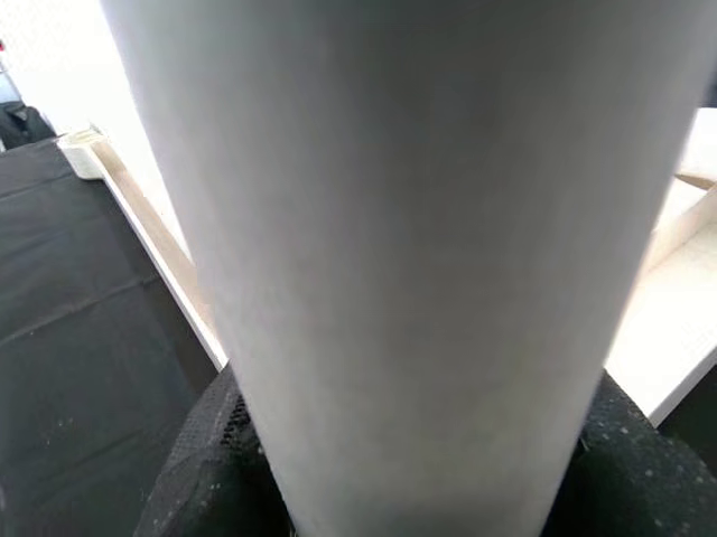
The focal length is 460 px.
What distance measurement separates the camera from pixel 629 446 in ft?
0.20

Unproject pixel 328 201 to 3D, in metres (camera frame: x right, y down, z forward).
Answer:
(-0.003, -0.006, 0.043)

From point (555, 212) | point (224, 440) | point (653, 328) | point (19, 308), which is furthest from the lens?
point (19, 308)

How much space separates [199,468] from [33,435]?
26.6cm

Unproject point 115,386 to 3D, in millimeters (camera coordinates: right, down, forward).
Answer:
(-150, 76, 275)

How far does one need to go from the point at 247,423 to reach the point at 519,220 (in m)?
0.05

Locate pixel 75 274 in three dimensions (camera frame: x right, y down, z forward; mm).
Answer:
(-232, 10, 365)

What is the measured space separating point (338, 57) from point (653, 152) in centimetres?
3.1

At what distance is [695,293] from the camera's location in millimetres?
232

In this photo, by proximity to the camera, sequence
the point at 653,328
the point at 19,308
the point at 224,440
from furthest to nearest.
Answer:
1. the point at 19,308
2. the point at 653,328
3. the point at 224,440

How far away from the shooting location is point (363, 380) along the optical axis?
53mm

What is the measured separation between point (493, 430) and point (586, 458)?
17 millimetres

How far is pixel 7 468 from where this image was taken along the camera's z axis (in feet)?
0.80

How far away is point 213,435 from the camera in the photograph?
6.4 cm

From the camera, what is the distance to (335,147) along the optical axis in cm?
4.1

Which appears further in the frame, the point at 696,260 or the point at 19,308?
the point at 19,308

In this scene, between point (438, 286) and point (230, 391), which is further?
point (230, 391)

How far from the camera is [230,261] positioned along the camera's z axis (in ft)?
0.17

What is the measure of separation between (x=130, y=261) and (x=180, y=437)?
344mm

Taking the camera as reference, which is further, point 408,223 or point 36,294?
point 36,294

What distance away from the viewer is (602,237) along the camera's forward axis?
0.151 feet

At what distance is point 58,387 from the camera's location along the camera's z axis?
0.28 m

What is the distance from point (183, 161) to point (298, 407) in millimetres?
33
